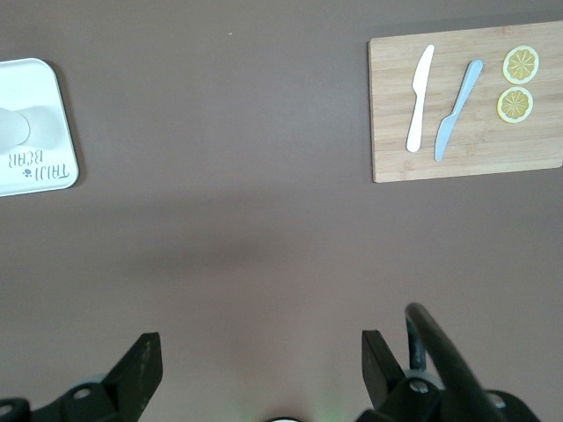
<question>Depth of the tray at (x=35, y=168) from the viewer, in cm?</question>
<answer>60.5</answer>
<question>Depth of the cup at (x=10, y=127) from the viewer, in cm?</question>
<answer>59.2</answer>
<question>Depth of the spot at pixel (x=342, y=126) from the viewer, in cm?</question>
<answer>59.4</answer>
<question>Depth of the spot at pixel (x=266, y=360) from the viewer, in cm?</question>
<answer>68.1</answer>
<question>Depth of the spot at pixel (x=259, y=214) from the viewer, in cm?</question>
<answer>62.4</answer>
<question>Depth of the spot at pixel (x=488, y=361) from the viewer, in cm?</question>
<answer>68.0</answer>
